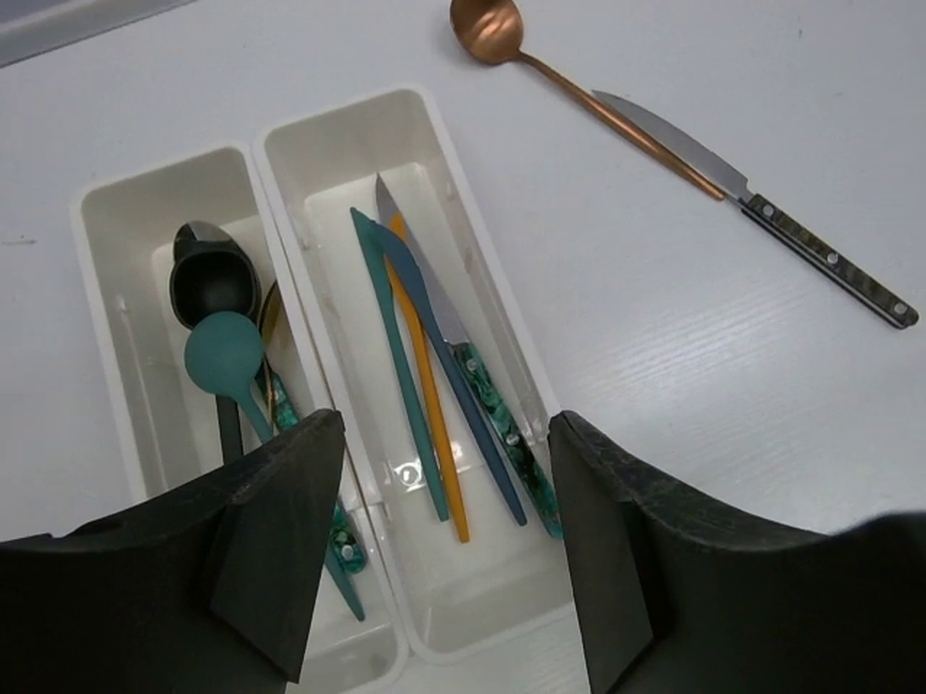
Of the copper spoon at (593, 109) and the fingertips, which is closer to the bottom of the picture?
The fingertips.
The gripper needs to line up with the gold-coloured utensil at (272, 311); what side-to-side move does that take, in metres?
Left by 0.099 metres.
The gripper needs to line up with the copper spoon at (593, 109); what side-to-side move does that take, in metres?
Right by 0.088 metres.
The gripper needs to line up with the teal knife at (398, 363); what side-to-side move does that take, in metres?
Left by 0.032 metres.
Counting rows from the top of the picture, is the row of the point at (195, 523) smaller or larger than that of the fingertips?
Larger.
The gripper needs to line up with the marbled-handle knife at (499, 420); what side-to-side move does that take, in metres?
Right by 0.024 metres.
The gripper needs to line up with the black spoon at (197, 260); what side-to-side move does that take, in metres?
Left by 0.138 metres.
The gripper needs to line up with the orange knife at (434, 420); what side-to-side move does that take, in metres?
Left by 0.011 metres.
